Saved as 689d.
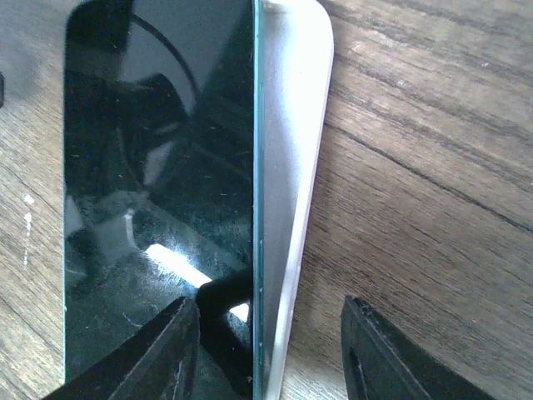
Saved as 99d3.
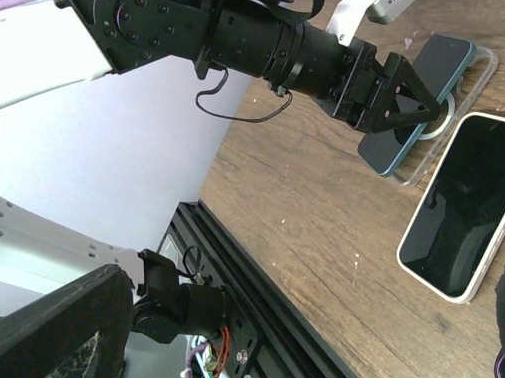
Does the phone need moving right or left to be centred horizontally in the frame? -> Left.
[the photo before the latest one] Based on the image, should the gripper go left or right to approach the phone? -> Left.
